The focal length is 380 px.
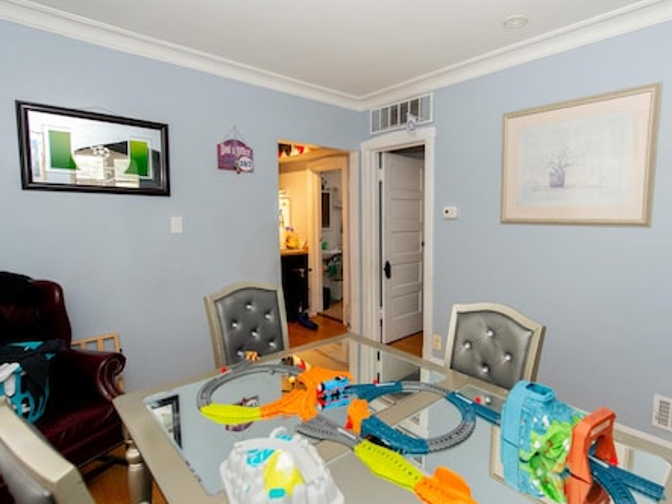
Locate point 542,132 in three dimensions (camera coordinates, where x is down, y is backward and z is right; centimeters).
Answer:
(-80, -231, 139)

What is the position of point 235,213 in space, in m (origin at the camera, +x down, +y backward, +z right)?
(-0.31, -3.17, -0.76)

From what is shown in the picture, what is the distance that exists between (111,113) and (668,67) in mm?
3317

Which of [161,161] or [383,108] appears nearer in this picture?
[161,161]

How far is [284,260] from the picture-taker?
507 cm

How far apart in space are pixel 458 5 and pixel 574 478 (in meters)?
2.21

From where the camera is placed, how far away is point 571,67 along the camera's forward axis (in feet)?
7.09

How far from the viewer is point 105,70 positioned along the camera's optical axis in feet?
8.61

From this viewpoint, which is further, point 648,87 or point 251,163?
point 251,163

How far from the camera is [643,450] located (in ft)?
3.10

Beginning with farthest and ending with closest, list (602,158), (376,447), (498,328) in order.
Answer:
(602,158), (498,328), (376,447)

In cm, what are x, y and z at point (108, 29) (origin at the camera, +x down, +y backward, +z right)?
(-136, -254, -135)

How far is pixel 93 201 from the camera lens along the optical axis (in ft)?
8.64

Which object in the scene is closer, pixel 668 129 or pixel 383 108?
pixel 668 129

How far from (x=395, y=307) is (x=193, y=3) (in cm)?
301

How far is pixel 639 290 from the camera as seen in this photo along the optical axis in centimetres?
193

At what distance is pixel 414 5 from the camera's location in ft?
6.53

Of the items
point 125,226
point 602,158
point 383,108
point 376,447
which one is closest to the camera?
point 376,447

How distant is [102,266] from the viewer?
268 cm

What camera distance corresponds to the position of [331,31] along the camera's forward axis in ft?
7.68

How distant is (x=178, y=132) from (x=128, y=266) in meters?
0.99

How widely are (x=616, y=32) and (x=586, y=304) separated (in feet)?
5.35

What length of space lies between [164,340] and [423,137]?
2549 mm
